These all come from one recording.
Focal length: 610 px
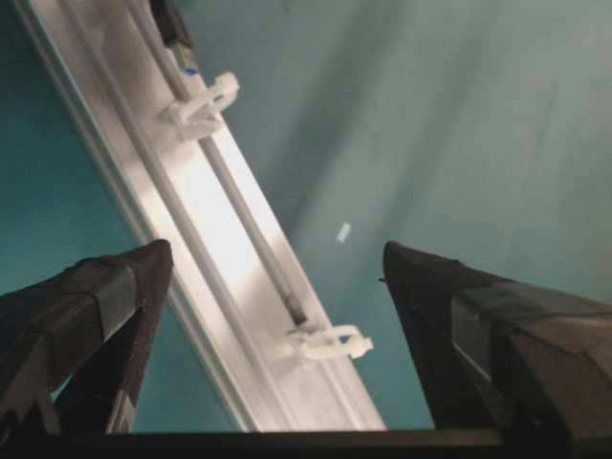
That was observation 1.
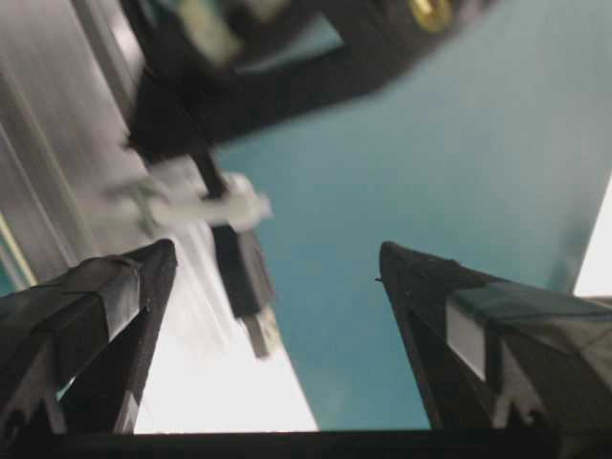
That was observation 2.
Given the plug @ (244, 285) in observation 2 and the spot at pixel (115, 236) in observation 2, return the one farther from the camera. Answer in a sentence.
The spot at pixel (115, 236) in observation 2 is deeper.
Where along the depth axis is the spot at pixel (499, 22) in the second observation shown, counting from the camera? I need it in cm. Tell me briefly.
32.6 centimeters, roughly.
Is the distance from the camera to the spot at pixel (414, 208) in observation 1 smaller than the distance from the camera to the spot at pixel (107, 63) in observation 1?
no
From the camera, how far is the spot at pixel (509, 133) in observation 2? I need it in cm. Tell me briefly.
Roughly 33.0 centimeters.
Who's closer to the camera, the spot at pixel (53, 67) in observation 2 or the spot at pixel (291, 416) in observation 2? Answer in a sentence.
The spot at pixel (53, 67) in observation 2 is closer to the camera.
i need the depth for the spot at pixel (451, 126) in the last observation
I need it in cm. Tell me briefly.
Looks like 30.0 centimeters.
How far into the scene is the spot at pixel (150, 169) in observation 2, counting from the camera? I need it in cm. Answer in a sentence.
That's 16.9 centimeters.
